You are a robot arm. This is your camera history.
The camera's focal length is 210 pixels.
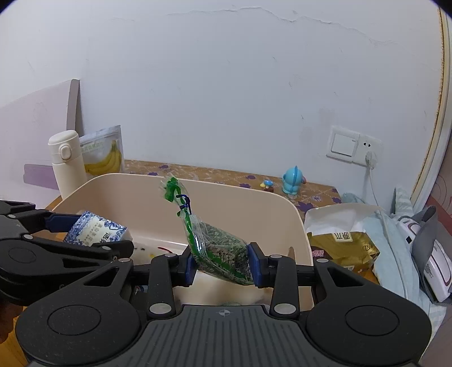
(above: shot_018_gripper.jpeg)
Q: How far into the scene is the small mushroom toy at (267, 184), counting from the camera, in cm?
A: approximately 48.7 cm
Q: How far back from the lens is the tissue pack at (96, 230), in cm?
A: approximately 17.1 cm
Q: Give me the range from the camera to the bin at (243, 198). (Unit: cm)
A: approximately 27.8 cm
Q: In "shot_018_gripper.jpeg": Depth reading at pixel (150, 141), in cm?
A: approximately 57.4 cm
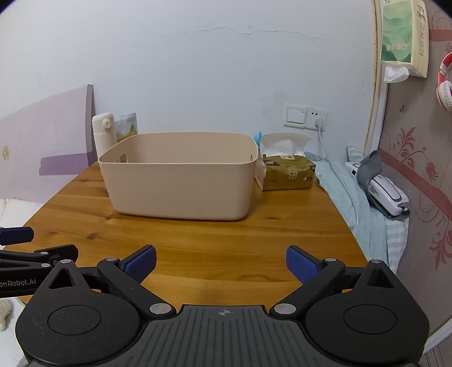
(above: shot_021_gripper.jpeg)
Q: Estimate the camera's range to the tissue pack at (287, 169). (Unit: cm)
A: approximately 45.0 cm
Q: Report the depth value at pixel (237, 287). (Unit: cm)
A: approximately 25.9 cm
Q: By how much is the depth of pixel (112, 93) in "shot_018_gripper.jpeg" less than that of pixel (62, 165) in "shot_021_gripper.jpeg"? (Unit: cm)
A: 22.5 cm
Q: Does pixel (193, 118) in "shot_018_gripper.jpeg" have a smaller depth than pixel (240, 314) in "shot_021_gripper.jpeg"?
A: no
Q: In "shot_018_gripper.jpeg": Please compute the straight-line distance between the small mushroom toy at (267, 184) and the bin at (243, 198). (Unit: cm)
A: approximately 22.5 cm
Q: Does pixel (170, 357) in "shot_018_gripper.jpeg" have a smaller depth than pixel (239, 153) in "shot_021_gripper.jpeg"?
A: yes
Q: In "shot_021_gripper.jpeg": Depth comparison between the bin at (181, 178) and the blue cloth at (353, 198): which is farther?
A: the blue cloth
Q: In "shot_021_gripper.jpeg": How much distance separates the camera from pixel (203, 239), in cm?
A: approximately 33.8 cm
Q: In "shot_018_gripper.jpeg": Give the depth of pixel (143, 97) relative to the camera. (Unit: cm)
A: approximately 50.9 cm
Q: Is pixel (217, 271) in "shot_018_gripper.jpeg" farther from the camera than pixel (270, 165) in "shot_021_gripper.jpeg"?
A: no
